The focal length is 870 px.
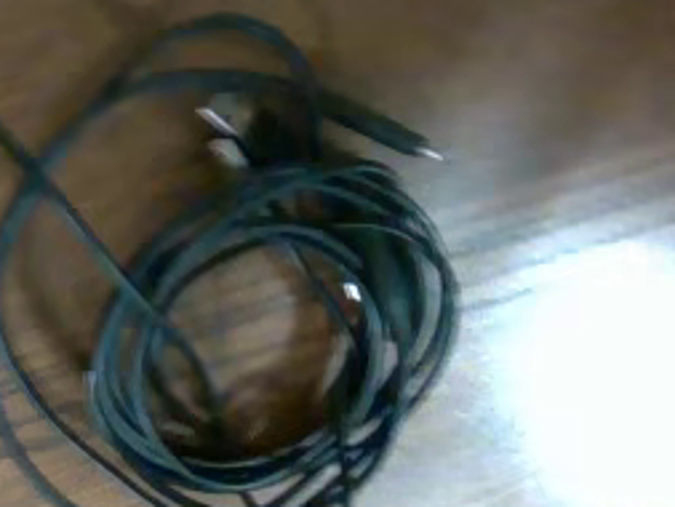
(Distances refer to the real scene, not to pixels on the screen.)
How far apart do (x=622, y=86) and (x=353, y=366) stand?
0.390 ft

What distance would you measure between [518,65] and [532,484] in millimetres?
143

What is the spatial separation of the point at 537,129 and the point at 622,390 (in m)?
0.100

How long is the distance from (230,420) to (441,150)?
4.07 inches

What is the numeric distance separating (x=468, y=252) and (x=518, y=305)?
0.027m

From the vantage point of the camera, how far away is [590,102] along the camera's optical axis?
0.942 feet

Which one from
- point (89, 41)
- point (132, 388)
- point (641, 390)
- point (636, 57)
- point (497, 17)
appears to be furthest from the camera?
point (641, 390)

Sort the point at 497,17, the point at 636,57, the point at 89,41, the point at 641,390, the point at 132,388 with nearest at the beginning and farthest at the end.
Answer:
the point at 89,41 < the point at 132,388 < the point at 497,17 < the point at 636,57 < the point at 641,390

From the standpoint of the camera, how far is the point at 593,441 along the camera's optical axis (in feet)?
1.057

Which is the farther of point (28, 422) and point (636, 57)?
point (636, 57)

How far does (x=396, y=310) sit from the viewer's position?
260mm

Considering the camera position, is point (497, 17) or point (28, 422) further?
point (497, 17)

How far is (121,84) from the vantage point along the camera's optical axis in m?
0.229

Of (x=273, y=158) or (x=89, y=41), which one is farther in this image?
(x=273, y=158)

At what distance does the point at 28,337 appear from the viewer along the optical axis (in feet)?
0.774

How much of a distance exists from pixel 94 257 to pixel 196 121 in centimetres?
4.8

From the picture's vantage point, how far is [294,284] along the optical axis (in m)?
0.264

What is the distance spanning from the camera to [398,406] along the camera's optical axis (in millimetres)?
271

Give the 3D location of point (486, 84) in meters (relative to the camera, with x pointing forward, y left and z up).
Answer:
(0.272, -0.042, 0.049)

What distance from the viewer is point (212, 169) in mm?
245

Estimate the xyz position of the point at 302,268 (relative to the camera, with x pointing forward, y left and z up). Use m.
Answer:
(0.261, 0.011, -0.004)

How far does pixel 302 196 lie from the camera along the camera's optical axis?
24.8 cm

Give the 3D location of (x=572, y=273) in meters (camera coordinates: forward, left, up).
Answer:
(0.301, -0.073, -0.007)
